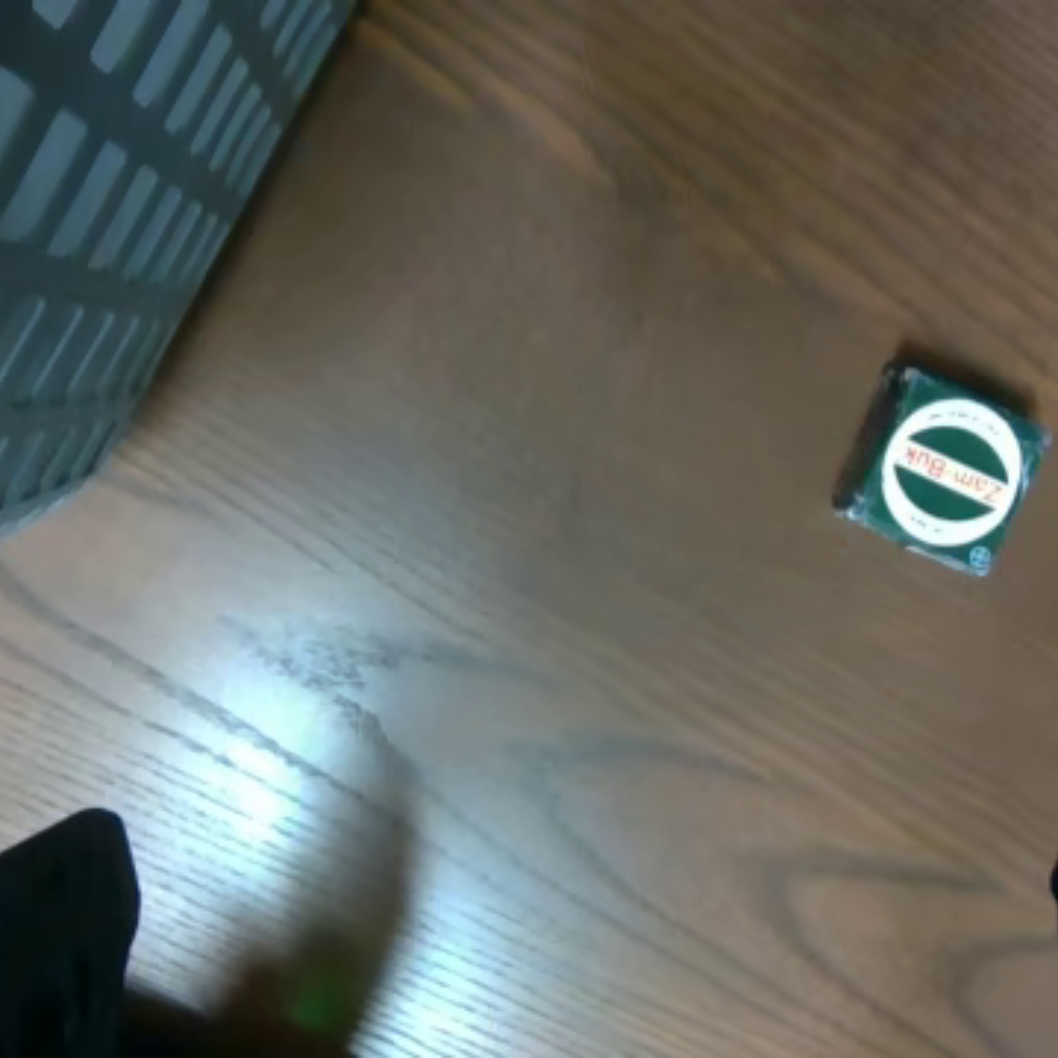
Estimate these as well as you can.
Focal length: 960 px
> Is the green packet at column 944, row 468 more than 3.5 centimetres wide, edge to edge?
Yes
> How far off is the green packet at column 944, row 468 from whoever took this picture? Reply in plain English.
Estimated at 36.2 centimetres.
